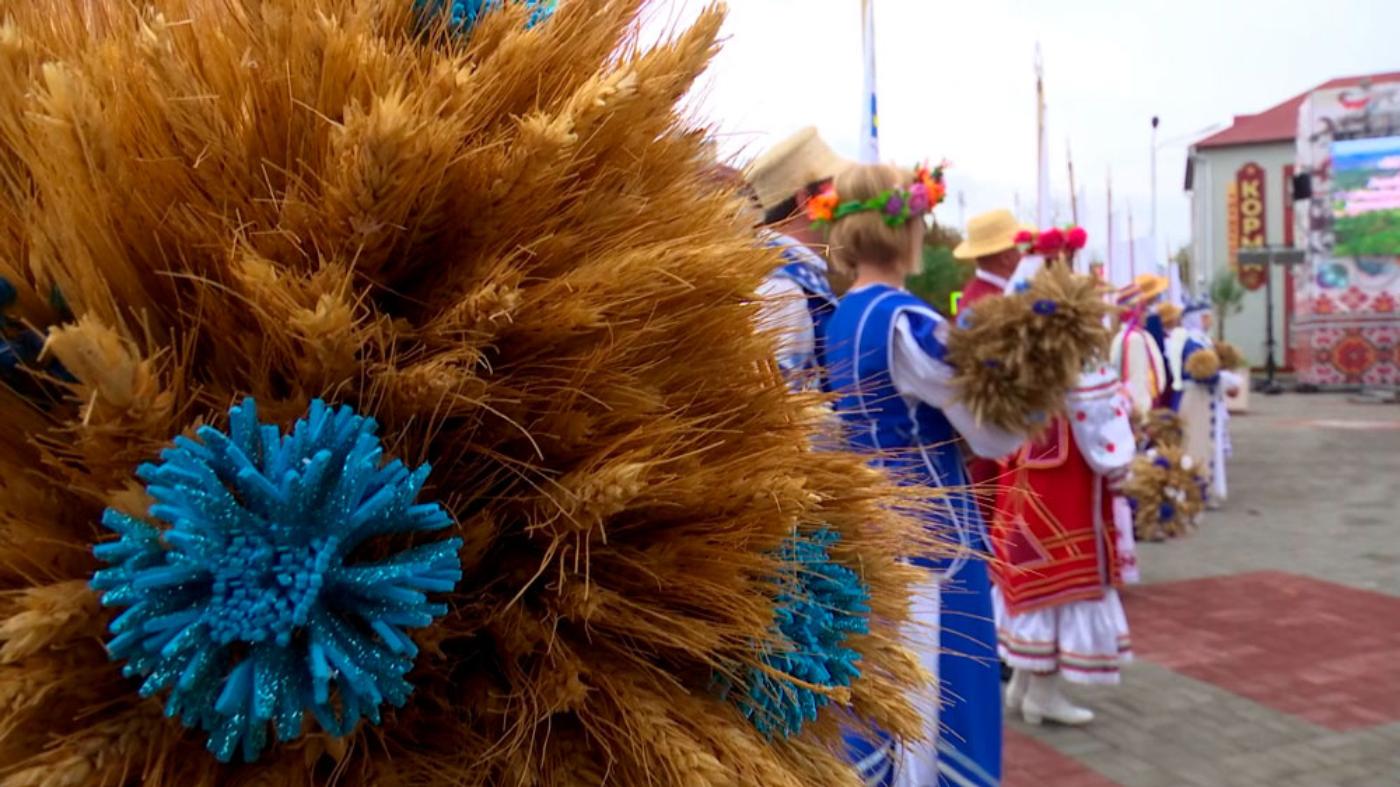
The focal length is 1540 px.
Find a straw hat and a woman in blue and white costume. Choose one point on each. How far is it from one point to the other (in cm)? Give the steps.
Straw hat: pixel (794, 167), depth ≈ 339.2 cm
Woman in blue and white costume: pixel (919, 451), depth ≈ 301.8 cm
Difference in the image plane ≈ 65.1 cm
Depth difference = 339.2 - 301.8 = 37.4 cm
Straight-line distance = sqrt(difference in the image plane^2 + depth difference^2) = sqrt(65.1^2 + 37.4^2) = 75.1 cm
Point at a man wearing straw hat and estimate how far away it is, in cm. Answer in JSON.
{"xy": [987, 284], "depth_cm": 483.5}
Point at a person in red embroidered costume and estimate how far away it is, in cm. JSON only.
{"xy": [1064, 555], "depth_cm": 470.6}
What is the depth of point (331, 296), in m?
1.701
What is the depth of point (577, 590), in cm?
176.6
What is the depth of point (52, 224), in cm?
171.8
